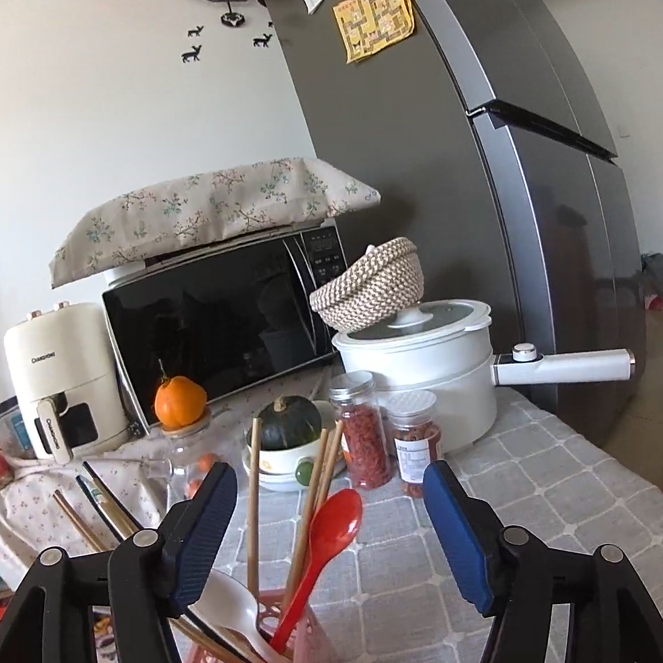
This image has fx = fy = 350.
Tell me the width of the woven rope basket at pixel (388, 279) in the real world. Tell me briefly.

The woven rope basket at pixel (388, 279): about 3.3 inches.

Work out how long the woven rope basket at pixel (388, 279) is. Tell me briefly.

I'd put the woven rope basket at pixel (388, 279) at 6.4 inches.

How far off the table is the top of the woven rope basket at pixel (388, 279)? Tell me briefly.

It reaches 10.9 inches.

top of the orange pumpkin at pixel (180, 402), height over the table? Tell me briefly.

It reaches 7.5 inches.

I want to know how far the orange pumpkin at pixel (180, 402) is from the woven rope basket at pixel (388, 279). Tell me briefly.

I'd say 12.7 inches.

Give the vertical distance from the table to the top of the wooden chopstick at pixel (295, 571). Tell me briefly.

Its top is 6.9 inches up.

